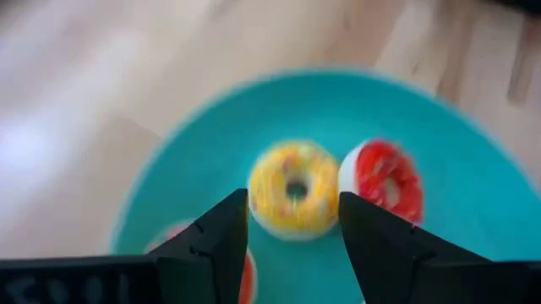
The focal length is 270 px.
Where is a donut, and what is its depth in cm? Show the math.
Position in the image: (293, 176)
Endpoints: (292, 142), (292, 240)
Size in pixels = 240 - 142 = 98 px
Real size ~ 5.0 cm
Depth = focal length * real size / size in pixels = 270 * 5.0 / 98 = 13.8 cm
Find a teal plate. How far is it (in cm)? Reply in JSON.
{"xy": [336, 108], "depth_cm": 16.9}
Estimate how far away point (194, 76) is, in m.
0.184
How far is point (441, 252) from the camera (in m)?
0.061
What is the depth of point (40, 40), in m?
0.190
